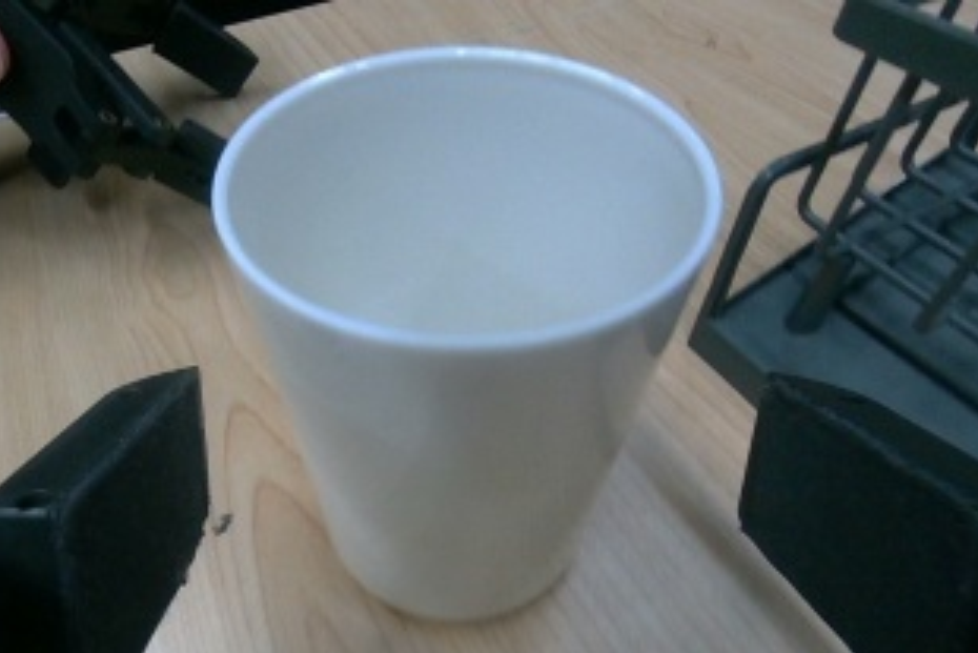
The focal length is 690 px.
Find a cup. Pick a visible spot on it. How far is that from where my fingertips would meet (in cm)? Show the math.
Where the fingertips would meet: pixel (460, 418), depth ≈ 11.2 cm
Cup: pixel (465, 317), depth ≈ 15.5 cm
Ahead = object depth − fingertip depth = 15.5 − 11.2 = 4.3 cm
Right of the fingertips ≈ 0.5 cm
Down from the fingertips ≈ -2.0 cm
Straight-line distance = √(ahead² + right² + down²) = √(4.3² + 0.5² + (-2.0)²) = 4.8 cm
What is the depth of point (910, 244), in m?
0.188
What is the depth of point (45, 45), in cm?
19.9
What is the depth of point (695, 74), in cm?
31.6
